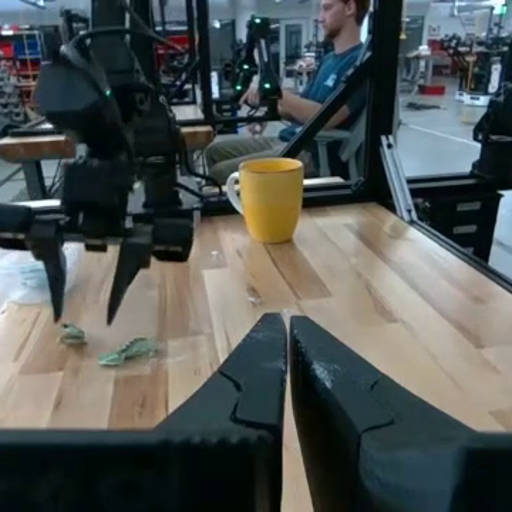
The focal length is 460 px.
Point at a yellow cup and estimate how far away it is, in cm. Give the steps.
Location: (266, 201)
Endpoints: (265, 160), (265, 242)
Size in the image = 242 - 160 = 82 px
Real size ≈ 11.3 cm
Depth = focal length × real size / size in the image = 460 × 11.3 / 82 = 63.4 cm
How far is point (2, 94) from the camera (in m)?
4.15
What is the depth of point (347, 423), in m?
0.07
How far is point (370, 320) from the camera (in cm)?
44.5
